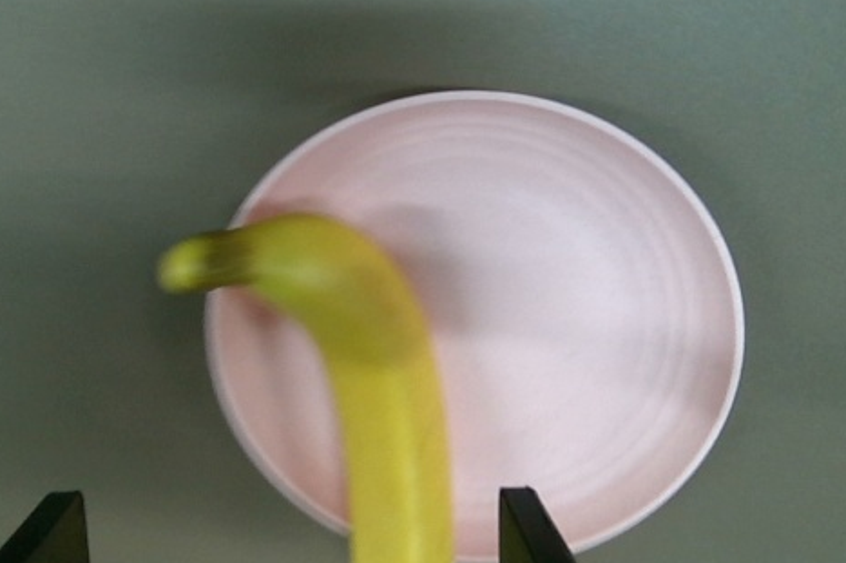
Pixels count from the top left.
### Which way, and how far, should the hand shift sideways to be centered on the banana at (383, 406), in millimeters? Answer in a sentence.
The left/right displacement of the banana at (383, 406) relative to the tool tip is 28 millimeters to the right.

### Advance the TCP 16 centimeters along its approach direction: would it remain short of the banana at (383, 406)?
no

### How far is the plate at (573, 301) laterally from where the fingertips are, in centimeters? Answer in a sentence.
The off-center distance of the plate at (573, 301) from the gripper centerline is 10.4 centimeters to the right.

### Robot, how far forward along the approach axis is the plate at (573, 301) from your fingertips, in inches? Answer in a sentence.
The plate at (573, 301) lies ahead of the gripper tips, along the gripper axis, by 4.5 inches.

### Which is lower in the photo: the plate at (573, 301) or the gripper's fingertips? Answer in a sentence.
In the photo, the gripper's fingertips appear lower than the plate at (573, 301).

